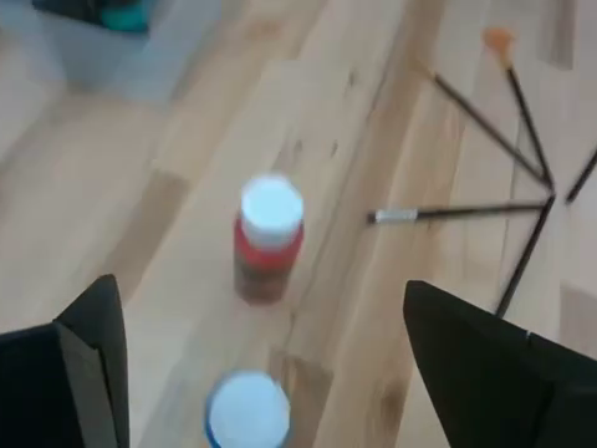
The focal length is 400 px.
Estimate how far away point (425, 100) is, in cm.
34.0
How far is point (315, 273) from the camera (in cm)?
26.2
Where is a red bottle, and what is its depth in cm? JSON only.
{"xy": [269, 223], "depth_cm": 16.4}
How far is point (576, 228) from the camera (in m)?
0.297
